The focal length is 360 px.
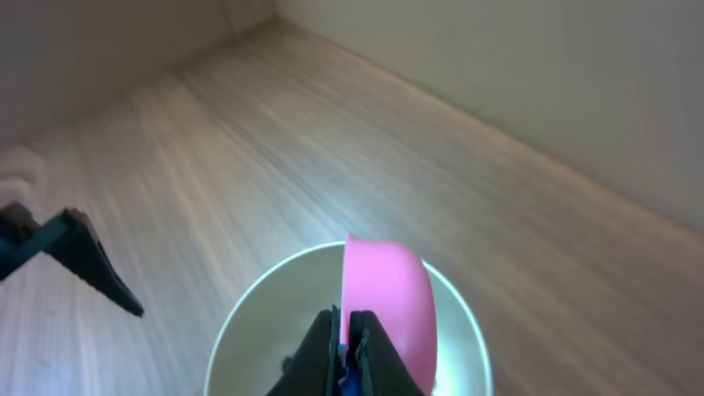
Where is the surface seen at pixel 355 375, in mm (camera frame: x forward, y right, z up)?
(78, 2, -39)

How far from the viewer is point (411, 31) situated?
0.484m

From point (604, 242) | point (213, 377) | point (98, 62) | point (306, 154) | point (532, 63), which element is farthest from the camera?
point (98, 62)

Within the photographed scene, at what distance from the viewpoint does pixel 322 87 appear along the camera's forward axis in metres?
0.591

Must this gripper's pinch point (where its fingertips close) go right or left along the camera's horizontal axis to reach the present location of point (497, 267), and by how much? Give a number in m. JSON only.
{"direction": "right", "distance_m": 0.140}

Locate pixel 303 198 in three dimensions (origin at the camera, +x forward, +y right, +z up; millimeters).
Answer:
(438, -56, -2)

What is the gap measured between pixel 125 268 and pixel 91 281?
0.246 metres

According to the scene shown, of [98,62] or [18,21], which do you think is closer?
[18,21]

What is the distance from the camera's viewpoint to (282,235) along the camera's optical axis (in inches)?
16.03

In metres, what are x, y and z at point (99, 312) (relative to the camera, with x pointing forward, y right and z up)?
(0.390, -0.275, -0.128)

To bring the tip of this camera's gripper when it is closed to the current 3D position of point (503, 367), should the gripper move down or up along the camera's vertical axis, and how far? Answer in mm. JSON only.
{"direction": "down", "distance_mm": 100}

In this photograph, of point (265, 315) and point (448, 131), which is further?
point (448, 131)

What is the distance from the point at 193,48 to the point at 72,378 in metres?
0.647

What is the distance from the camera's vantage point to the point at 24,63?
2.040 feet

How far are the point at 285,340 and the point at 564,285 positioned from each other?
0.243m

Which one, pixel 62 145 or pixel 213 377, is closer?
pixel 213 377

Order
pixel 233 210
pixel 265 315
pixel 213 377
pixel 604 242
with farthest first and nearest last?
pixel 233 210, pixel 604 242, pixel 265 315, pixel 213 377

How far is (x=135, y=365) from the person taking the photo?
342 millimetres

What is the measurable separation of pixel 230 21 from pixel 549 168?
0.700 meters

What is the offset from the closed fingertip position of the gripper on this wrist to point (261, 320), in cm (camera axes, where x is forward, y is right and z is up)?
(16.4, -6.3, -5.5)

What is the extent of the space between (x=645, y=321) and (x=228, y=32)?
0.842 metres

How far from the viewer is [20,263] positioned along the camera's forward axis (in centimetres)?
18.1

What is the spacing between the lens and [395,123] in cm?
49.3

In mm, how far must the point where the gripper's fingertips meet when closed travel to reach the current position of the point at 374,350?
26

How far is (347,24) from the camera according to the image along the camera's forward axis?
60.7cm

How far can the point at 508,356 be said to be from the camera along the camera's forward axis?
11.15 inches

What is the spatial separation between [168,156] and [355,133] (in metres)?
0.295
